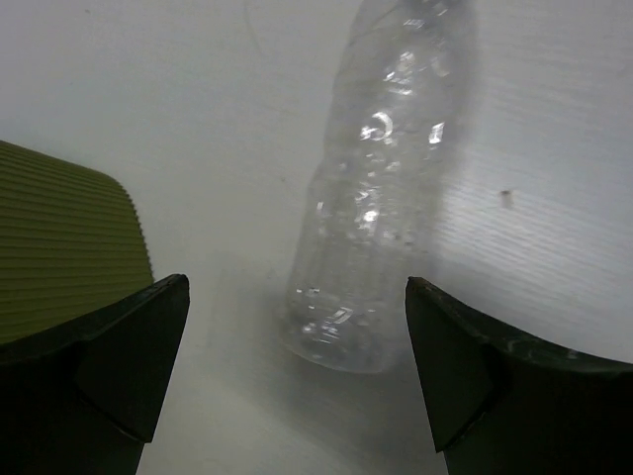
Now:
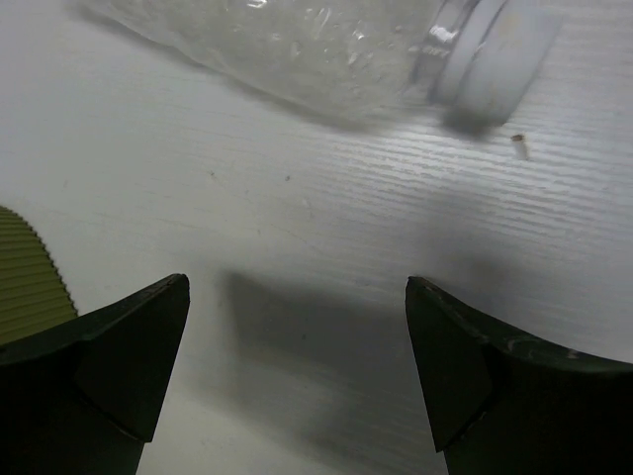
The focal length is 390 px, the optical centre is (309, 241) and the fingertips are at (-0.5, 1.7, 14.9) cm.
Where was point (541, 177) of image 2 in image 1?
[516, 222]
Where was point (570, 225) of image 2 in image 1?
[532, 258]
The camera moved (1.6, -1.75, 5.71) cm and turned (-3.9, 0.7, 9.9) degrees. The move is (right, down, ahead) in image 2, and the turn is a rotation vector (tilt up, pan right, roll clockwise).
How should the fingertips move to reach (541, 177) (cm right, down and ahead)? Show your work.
Match in image 1: (516, 222)
Lens distortion: small
Without the rotation = (516, 222) rotated by (3.9, -0.7, -9.9) degrees = (503, 161)
Shift in x = 503 - 541 = -38 px
Pixels from centre = 503 - 309 = 194 px
Depth = (focal length * move right - pixels from centre * move ahead) / shift = (390 * 1.6 - 194 * 5.71) / (-38) = (624 - 1107.74) / (-38) = -483.74 / (-38) = 12.7 cm
Right of the camera = (x - centre x) * depth / focal length = (541 - 309) * 12.7 / 390 = 7.6 cm
Down from the camera = (y - centre y) * depth / focal length = (177 - 241) * 12.7 / 390 = -2.1 cm
Offset = (right, down, depth) - fingertips = (7.6, -2.1, 12.7) - (-0.5, 1.7, 14.9) = (8.1, -3.8, -2.2) cm
Is that point where the fingertips would close? no
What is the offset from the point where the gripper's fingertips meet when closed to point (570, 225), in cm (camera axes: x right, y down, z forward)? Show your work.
Match in image 1: (532, 258)
Lens distortion: small
Without the rotation = (532, 258) rotated by (3.9, -0.7, -9.9) degrees = (524, 194)
Shift in x = 524 - 570 = -46 px
Pixels from centre = 524 - 309 = 215 px
Depth = (focal length * move right - pixels from centre * move ahead) / shift = (390 * 1.6 - 215 * 5.71) / (-46) = (624 - 1227.65) / (-46) = -603.65 / (-46) = 13.1 cm
Right of the camera ~ 8.9 cm
Down from the camera ~ -0.6 cm
Offset = (right, down, depth) - fingertips = (8.9, -0.6, 13.1) - (-0.5, 1.7, 14.9) = (9.4, -2.3, -1.8) cm
Is that point where the fingertips would close? no
